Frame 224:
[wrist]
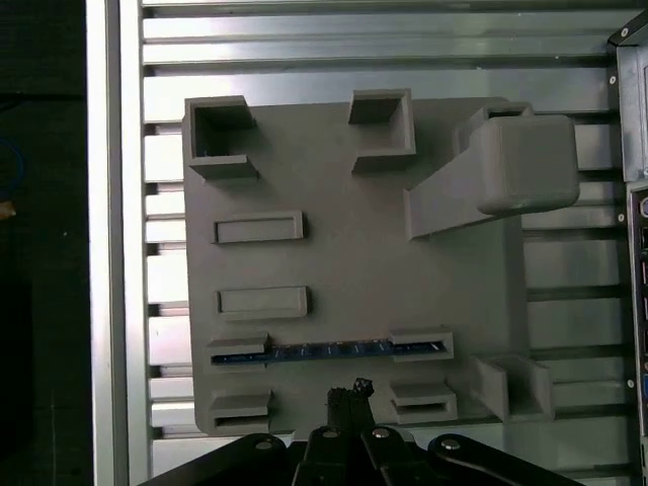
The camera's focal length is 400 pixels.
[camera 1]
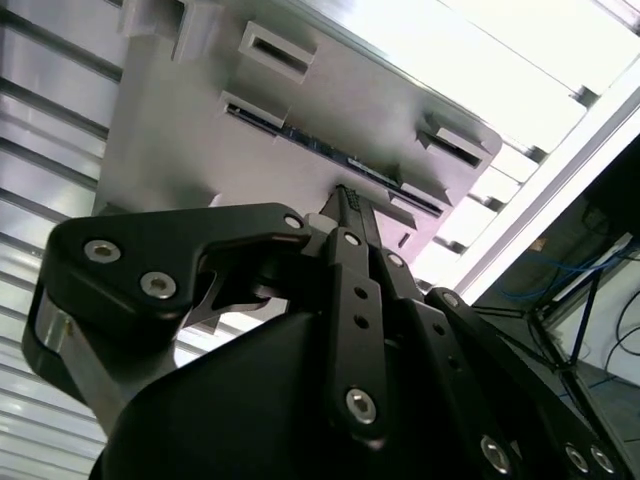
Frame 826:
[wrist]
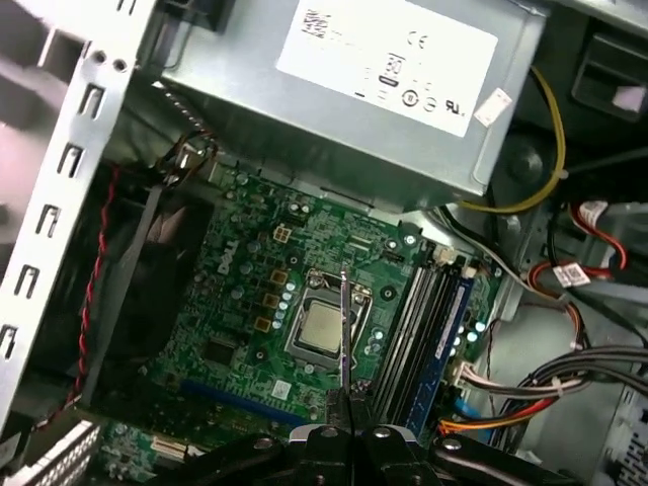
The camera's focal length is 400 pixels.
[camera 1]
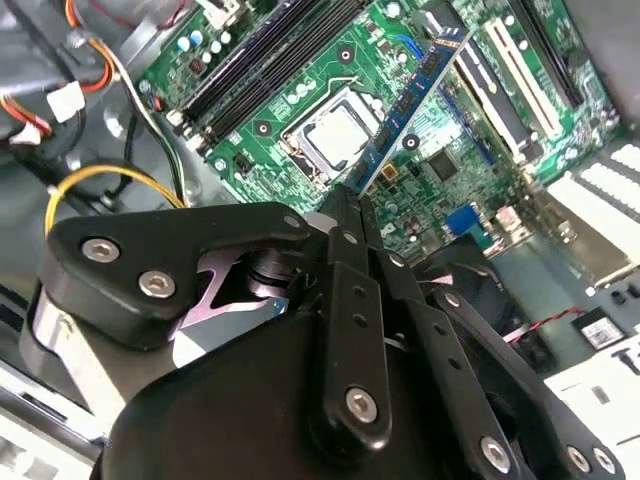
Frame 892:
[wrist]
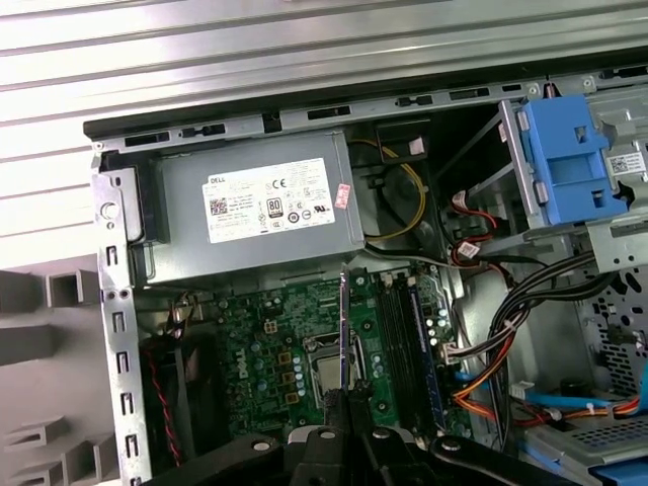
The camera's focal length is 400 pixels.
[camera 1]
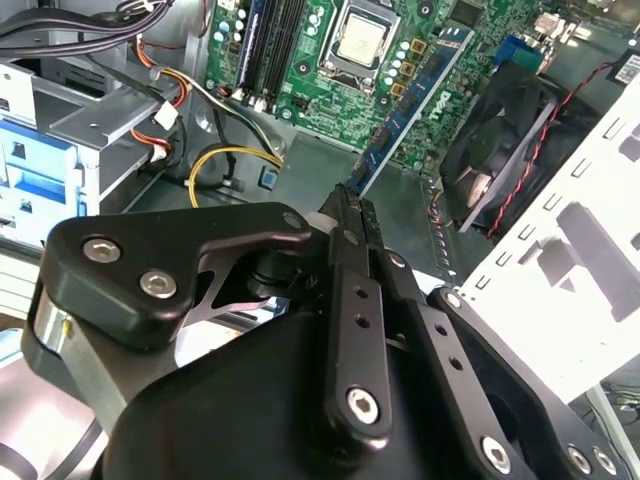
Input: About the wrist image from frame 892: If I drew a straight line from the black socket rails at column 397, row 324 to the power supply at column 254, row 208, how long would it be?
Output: ~0.196 m
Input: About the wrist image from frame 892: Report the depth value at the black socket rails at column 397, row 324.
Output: Around 0.377 m.
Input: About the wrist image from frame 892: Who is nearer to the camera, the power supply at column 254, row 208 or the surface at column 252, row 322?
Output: The power supply at column 254, row 208.
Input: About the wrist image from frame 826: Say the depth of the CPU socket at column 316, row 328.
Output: I'd estimate 0.294 m.
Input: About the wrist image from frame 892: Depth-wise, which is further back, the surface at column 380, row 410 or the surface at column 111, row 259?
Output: The surface at column 380, row 410, I'd say.
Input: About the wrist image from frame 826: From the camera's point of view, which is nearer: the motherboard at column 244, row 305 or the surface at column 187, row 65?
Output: It's the surface at column 187, row 65.
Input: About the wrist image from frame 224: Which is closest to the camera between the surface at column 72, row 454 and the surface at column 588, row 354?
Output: The surface at column 588, row 354 is closer to the camera.
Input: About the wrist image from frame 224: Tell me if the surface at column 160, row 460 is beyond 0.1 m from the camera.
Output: Yes
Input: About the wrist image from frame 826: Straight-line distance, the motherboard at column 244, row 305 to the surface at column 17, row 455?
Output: roughly 0.158 m
